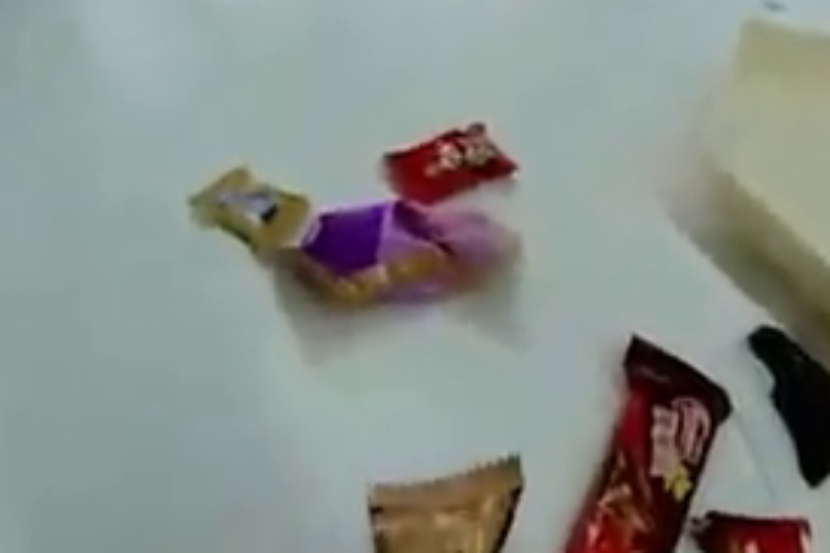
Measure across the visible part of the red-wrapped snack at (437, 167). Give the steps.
True span ≈ 4.2 cm
Endpoints: (390, 184), (497, 147)
Span in pixels = √((497 − 390)² + (184 − 147)²) = 113 px
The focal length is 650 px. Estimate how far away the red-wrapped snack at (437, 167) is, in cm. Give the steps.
Depth = focal length × true span / span in pixels = 650 × 4.2 / 113 = 24.2 cm
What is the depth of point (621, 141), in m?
0.248
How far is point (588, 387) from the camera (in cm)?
18.8
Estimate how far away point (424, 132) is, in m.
0.250
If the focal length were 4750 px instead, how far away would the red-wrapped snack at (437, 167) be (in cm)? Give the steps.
Depth = focal length × true span / span in pixels = 4750 × 4.2 / 113 = 176.5 cm
